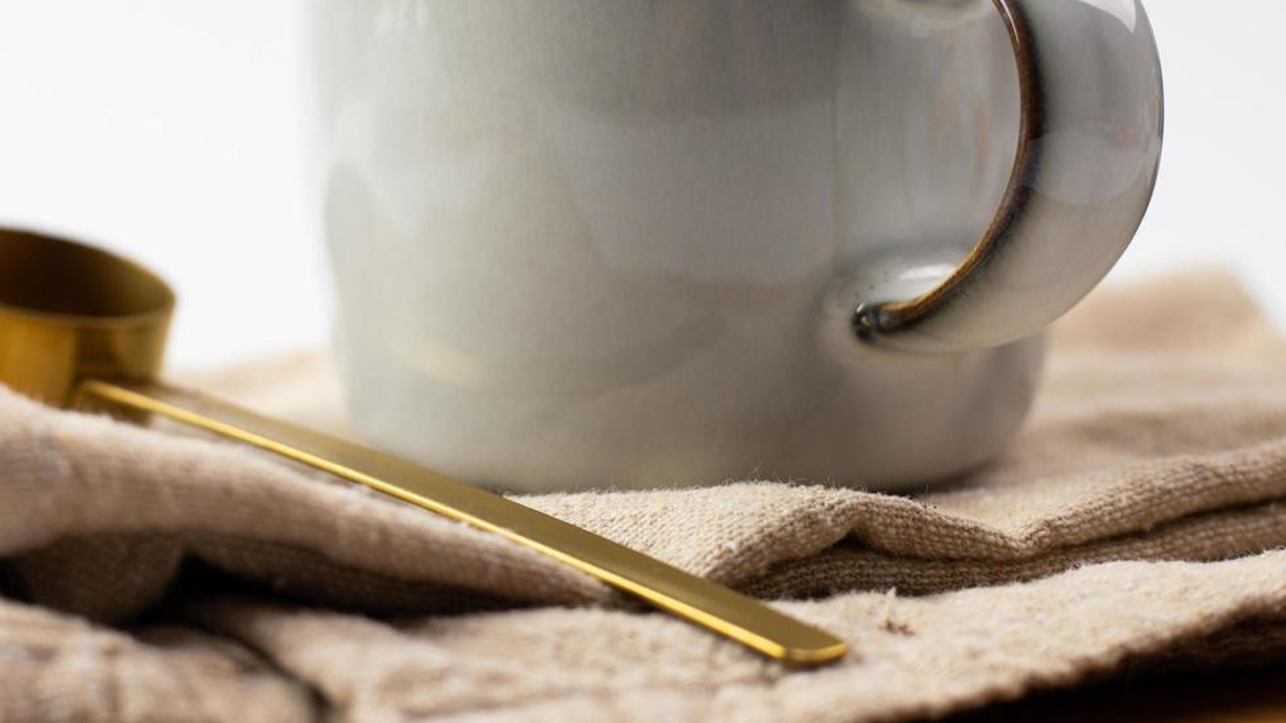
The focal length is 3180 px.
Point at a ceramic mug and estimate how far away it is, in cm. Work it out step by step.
Location: (714, 140)
Endpoints: (324, 163), (1160, 117)
Apparent span = √((1160 − 324)² + (163 − 117)²) = 837 px
Actual span ≈ 9.9 cm
Distance = focal length × actual span ÷ apparent span = 3180 × 9.9 ÷ 837 = 37.6 cm
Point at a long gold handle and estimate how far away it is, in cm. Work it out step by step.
Location: (488, 519)
Endpoints: (88, 381), (843, 653)
Apparent span = √((843 − 88)² + (653 − 381)²) = 803 px
Actual span ≈ 8.9 cm
Distance = focal length × actual span ÷ apparent span = 3180 × 8.9 ÷ 803 = 35.2 cm
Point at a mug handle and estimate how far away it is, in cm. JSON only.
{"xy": [1057, 119], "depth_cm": 35.0}
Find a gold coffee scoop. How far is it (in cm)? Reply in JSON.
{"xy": [123, 349], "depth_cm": 40.6}
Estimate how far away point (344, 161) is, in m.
0.401
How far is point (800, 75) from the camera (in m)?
0.372
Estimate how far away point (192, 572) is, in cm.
34.0
